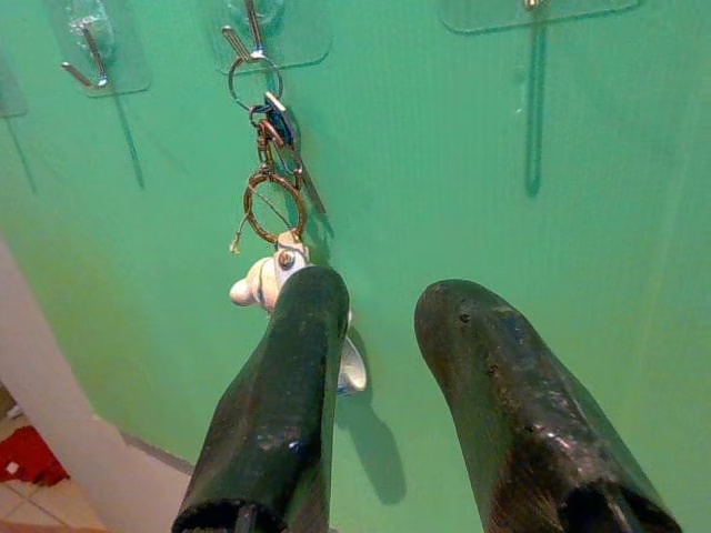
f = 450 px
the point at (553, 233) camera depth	137 mm
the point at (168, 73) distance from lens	182 mm
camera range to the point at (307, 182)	170 mm
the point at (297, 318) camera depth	79 mm
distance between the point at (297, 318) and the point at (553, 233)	94 mm
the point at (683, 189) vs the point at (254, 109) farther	the point at (254, 109)
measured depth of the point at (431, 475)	215 mm
